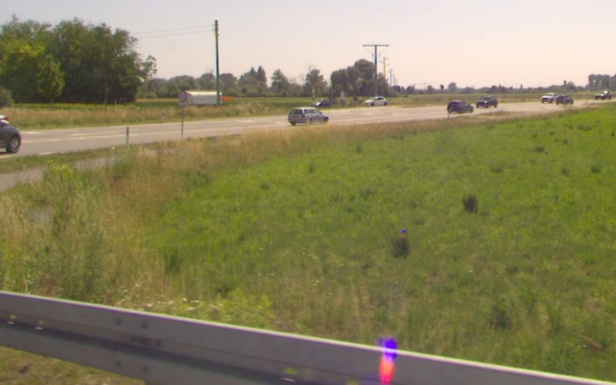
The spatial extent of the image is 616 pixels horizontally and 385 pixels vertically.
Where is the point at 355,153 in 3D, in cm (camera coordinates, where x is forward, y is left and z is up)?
(3928, -253, 191)

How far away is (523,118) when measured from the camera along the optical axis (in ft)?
242

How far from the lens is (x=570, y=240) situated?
54.9 feet

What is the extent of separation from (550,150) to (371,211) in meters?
22.4

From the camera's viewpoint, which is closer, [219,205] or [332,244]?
[332,244]

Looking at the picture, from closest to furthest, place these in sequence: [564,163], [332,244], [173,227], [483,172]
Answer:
[332,244] → [173,227] → [483,172] → [564,163]

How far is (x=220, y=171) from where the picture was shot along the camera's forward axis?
29500mm

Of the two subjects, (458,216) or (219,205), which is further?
(219,205)

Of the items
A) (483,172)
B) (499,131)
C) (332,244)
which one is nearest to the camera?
(332,244)

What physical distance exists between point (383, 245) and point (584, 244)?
4.42 metres

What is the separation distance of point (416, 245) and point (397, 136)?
119 ft

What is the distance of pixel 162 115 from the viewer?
6941cm

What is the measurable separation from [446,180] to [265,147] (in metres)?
12.0

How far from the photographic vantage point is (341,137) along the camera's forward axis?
44497 millimetres

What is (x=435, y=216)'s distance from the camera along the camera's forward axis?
2034 centimetres

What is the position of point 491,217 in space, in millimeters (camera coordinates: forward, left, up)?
(19988, -4968, -671)

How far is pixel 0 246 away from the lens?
9.40 meters

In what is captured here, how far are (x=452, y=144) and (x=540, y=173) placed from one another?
1436cm

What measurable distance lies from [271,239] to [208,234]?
190 centimetres

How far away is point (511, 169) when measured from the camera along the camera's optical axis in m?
30.6

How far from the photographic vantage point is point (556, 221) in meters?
18.9

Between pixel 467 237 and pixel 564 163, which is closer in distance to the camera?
pixel 467 237

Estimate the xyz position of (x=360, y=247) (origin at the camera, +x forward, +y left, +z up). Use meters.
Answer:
(16.47, -1.18, -1.15)
